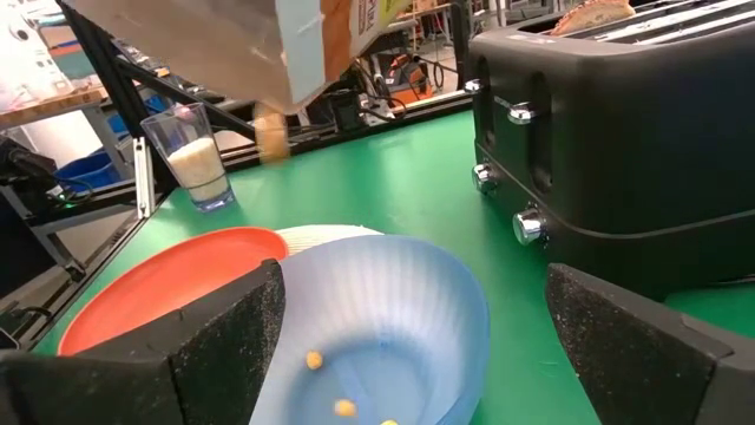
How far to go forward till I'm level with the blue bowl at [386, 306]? Approximately 0.141m.
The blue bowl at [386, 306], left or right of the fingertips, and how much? Looks like 0.004m to the left.
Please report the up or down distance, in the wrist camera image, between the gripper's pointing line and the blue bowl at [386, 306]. Approximately 0.105m down.
